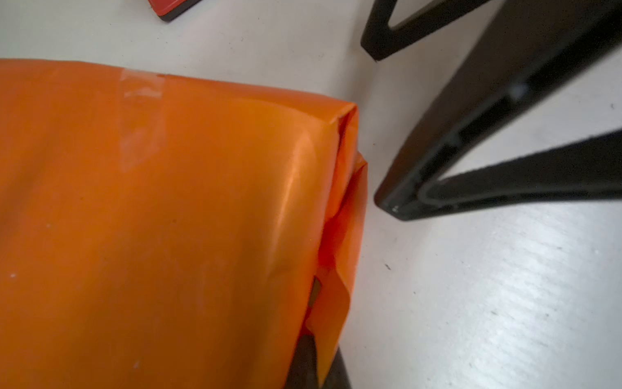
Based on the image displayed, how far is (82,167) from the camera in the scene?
10.3 centimetres

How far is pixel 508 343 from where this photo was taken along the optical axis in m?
0.128

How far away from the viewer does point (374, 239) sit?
0.502 ft

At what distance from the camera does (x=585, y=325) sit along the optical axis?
0.403 ft

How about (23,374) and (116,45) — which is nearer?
(23,374)

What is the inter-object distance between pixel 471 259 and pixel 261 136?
122 mm

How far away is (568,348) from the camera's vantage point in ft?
0.401

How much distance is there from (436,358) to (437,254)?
0.158 feet

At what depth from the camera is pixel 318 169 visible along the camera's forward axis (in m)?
0.090

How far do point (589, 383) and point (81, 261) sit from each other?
0.212 m

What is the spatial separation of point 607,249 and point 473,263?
0.201 ft

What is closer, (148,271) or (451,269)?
(148,271)

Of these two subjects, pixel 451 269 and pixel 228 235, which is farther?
pixel 451 269

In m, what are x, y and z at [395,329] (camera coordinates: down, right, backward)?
(0.066, 0.044, -0.141)

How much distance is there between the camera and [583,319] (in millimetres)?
123

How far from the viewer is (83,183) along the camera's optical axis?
0.101m

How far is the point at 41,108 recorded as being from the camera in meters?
0.114

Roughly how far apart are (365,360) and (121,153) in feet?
0.465

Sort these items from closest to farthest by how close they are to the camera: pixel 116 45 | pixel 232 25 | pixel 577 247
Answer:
pixel 577 247
pixel 232 25
pixel 116 45

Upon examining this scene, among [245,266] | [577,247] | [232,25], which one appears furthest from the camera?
[232,25]

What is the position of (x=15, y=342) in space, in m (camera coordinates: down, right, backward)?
(0.044, -0.093, -0.088)

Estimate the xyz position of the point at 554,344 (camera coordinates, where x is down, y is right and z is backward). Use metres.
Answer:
(0.066, 0.115, -0.124)

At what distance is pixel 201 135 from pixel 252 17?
0.154 metres
